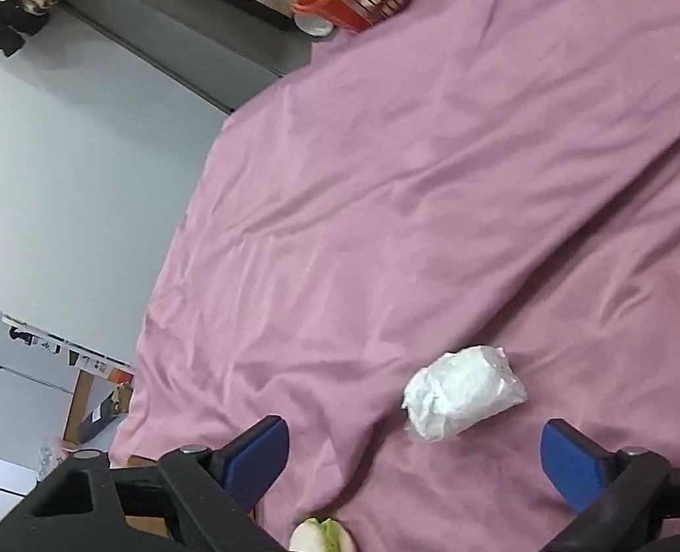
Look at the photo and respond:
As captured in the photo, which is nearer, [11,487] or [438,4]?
[438,4]

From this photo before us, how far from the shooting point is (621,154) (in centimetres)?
19.3

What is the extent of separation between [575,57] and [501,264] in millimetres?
135

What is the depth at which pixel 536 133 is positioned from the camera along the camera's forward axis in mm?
240

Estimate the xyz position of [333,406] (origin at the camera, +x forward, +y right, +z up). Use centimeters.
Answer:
(24.7, -0.4, -6.7)

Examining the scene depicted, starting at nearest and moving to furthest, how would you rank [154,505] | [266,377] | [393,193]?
1. [154,505]
2. [393,193]
3. [266,377]

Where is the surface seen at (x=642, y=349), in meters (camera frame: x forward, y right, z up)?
(0.158, 0.113, -0.027)

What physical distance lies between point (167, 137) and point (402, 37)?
1298mm

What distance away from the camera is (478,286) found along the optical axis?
22.1 centimetres

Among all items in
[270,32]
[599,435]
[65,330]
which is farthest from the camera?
[65,330]

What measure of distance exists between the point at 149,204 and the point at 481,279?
144.2 cm

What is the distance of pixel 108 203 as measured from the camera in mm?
1388

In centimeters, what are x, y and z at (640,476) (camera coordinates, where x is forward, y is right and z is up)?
(7.2, 5.4, -3.7)

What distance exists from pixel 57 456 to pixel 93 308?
49.54 inches

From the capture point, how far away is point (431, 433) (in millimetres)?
177

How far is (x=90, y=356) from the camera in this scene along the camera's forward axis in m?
1.738

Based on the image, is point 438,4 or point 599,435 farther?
point 438,4

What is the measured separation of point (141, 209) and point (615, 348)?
150.6cm

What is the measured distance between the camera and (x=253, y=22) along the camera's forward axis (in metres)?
0.671

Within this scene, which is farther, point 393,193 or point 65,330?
point 65,330

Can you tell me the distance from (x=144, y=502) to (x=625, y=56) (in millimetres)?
281

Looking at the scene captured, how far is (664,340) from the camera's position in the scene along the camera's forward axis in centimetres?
15.2

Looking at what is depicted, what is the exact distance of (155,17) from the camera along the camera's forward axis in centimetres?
123.1
